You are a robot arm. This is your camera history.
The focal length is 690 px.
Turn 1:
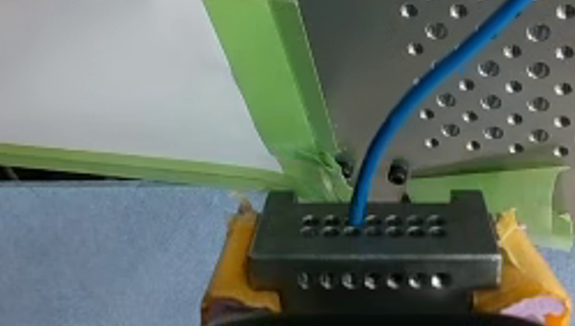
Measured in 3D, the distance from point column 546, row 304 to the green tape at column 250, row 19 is 8.9 in.
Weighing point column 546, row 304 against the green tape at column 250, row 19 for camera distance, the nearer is point column 546, row 304.
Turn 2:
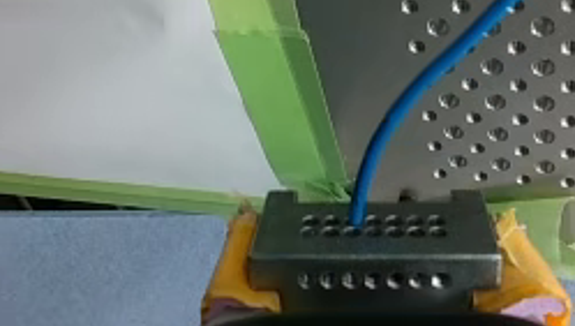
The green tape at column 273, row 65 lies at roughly 12.7 in from the camera.
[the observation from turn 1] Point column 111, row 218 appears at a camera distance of 19.3 in.
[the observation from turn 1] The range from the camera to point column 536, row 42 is 10.6 in.
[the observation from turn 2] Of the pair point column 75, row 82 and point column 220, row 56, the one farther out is point column 75, row 82.
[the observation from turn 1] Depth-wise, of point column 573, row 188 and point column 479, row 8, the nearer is point column 479, row 8.
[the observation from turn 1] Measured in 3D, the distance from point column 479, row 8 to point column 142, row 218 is 11.7 in.
